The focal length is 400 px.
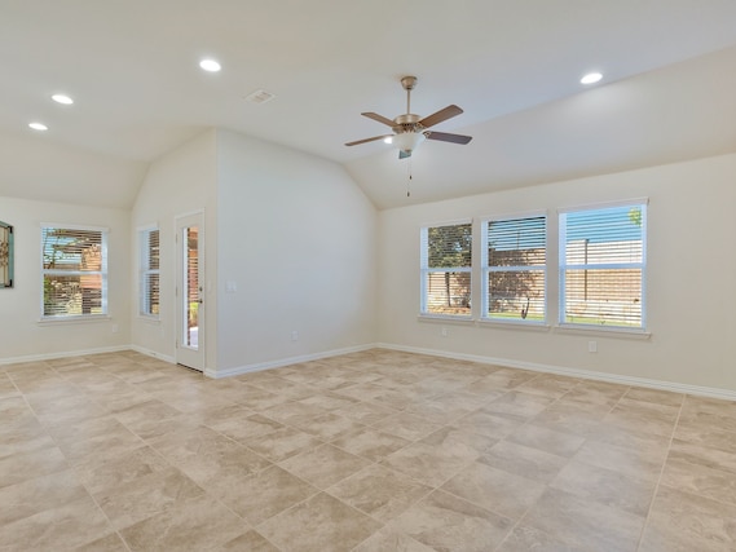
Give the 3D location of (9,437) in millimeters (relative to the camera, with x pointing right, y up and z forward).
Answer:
(-2764, -1246, 2952)

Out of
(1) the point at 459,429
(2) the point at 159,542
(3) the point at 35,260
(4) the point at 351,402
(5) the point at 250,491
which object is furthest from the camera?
(3) the point at 35,260

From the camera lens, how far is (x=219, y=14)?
268 cm

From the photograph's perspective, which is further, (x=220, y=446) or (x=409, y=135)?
(x=409, y=135)

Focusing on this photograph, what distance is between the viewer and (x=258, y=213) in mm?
5166

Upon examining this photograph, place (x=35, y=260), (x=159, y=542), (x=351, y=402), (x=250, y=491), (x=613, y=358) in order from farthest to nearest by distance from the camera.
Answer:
(x=35, y=260)
(x=613, y=358)
(x=351, y=402)
(x=250, y=491)
(x=159, y=542)

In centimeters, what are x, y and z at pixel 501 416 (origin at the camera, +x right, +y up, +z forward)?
(117, -124, 357)

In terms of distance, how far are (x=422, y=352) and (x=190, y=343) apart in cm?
350

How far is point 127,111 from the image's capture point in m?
4.16

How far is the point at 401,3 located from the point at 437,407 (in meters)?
3.28

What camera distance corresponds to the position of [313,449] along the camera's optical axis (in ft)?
9.37

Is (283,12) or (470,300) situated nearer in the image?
(283,12)

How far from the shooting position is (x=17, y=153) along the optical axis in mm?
5016

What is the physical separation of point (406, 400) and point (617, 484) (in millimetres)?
1920

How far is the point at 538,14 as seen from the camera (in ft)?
9.07

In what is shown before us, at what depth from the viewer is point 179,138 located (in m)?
5.08

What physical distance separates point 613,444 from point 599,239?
9.07ft

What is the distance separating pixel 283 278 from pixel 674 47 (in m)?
4.59

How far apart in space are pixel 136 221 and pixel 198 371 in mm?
3102

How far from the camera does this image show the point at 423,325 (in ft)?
21.5

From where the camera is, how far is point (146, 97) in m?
3.85

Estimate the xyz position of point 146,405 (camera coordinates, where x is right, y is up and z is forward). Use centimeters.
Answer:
(-214, -125, 375)

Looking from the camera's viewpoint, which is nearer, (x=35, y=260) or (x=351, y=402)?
(x=351, y=402)
